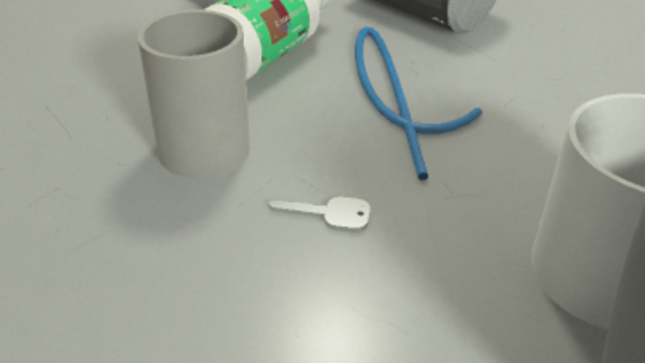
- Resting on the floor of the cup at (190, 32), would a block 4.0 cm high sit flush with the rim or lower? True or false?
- true
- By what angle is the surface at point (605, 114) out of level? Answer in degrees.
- 90°
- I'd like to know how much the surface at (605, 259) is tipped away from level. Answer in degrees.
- 90°
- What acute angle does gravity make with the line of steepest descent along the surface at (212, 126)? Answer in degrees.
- 0°
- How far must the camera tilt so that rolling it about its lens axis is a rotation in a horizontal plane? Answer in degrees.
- 51°
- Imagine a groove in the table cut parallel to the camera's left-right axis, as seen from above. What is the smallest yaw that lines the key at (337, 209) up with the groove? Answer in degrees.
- 10°
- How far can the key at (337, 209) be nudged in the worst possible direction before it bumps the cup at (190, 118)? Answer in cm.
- 4.0 cm
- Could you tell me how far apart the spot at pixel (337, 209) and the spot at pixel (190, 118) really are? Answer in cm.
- 9.7 cm
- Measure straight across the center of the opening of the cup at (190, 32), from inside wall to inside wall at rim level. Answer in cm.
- 5.2 cm
